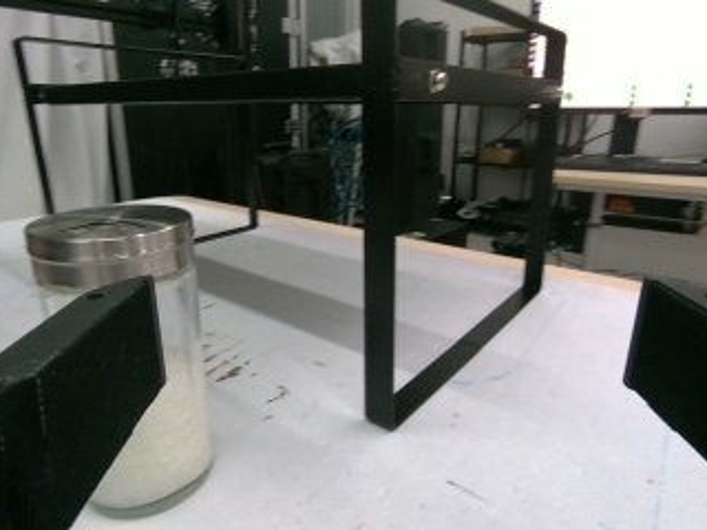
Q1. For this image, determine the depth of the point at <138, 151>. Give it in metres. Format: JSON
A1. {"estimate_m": 2.08}

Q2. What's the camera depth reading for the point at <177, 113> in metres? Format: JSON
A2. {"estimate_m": 2.20}

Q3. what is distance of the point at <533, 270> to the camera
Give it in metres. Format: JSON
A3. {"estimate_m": 0.36}

